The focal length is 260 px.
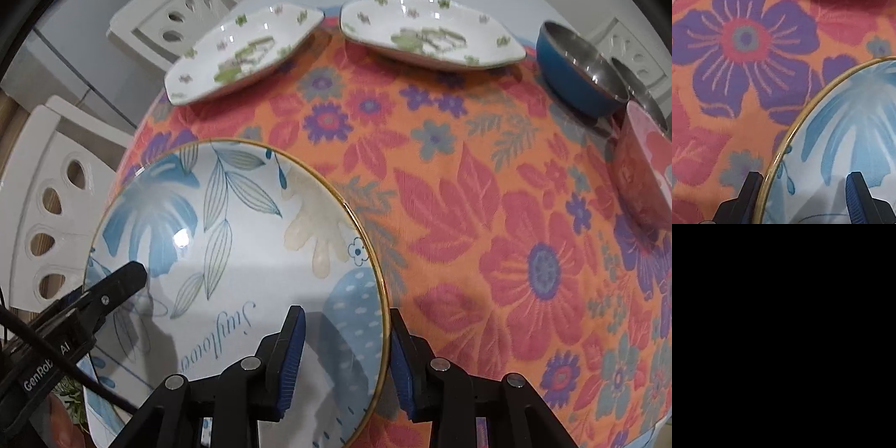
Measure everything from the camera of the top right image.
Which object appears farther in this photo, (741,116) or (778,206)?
(741,116)

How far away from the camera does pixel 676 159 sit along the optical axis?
14.4 cm

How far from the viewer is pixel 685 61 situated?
16.8cm

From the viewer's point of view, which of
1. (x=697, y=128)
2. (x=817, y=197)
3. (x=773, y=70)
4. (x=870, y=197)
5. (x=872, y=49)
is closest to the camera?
(x=870, y=197)

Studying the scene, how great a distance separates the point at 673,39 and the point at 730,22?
4.6cm

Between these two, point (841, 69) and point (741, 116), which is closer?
point (741, 116)

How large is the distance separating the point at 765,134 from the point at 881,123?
70 millimetres

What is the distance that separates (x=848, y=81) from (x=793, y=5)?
111mm

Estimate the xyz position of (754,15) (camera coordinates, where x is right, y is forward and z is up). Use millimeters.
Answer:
(-24, 193, 76)

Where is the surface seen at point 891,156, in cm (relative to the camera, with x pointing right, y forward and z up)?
(6.3, 14.1, -2.6)

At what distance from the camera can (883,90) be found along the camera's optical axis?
0.138m

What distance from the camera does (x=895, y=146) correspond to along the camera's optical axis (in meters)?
0.143

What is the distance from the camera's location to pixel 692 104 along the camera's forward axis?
0.518ft

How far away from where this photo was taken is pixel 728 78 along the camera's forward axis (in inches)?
6.66

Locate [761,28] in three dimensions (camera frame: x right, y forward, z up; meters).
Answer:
(-0.017, 0.189, 0.064)

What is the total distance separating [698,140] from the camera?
0.150 meters

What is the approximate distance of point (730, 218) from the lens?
8.4 cm

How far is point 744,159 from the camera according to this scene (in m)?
0.152

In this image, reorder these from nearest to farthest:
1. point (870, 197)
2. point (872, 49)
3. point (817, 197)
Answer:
point (870, 197), point (817, 197), point (872, 49)

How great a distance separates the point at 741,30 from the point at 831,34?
72mm

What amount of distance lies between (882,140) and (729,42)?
0.124 meters

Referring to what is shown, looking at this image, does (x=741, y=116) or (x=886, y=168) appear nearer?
(x=886, y=168)
